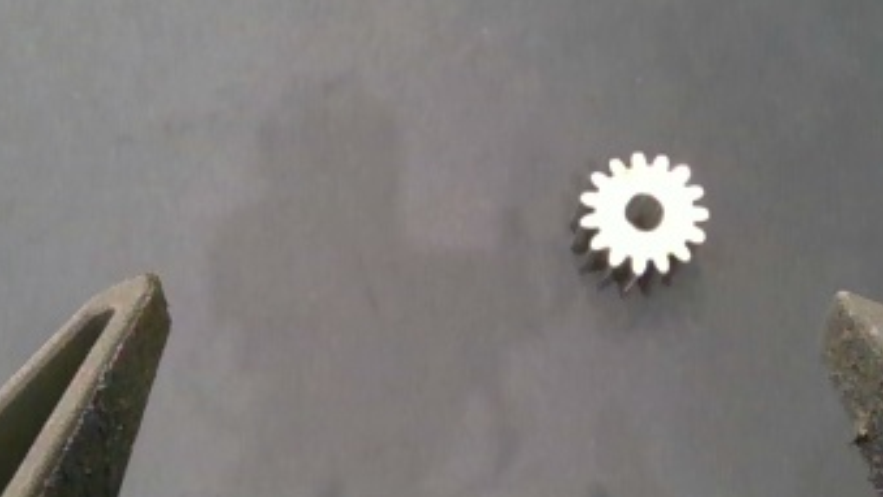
Give me the range from the camera to the smaller gear located at (x=642, y=219). A rough figure will do.

35 cm

Grasp planning: width of the smaller gear located at (x=642, y=219)? A rough figure will do.

5 cm

